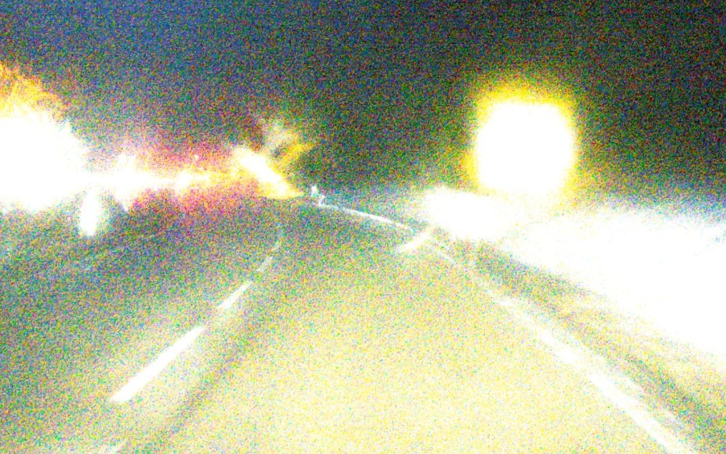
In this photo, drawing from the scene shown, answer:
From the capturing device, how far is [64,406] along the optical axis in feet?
27.1

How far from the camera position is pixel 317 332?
12044 millimetres

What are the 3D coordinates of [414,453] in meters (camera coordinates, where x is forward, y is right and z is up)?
(6.76, 0.30, -1.25)

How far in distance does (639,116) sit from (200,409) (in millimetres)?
20748

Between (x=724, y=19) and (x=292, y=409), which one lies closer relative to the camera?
(x=292, y=409)

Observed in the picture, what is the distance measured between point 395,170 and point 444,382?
718 inches

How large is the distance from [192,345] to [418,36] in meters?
16.8

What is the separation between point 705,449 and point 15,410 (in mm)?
4440

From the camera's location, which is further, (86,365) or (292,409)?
(86,365)

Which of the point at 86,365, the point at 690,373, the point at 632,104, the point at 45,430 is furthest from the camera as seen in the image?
the point at 632,104

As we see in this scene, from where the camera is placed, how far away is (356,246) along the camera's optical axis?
2724 centimetres

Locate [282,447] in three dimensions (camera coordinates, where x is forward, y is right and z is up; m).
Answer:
(6.75, -0.46, -1.21)

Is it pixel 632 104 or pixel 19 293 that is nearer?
pixel 19 293

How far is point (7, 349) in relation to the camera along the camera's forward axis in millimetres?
10641

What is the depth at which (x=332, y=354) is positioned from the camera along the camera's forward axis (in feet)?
34.3

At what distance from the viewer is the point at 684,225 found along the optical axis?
1766 centimetres

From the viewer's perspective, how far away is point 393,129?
2699 centimetres

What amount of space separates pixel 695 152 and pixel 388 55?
24.2 feet

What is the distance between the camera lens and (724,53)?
2381 centimetres

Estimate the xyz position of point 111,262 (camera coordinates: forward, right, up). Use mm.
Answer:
(28040, -6038, -804)

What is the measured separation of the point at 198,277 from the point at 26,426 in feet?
36.9

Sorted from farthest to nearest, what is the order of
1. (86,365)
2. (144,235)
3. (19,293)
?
(144,235) → (19,293) → (86,365)

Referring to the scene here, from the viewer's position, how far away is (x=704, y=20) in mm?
23679
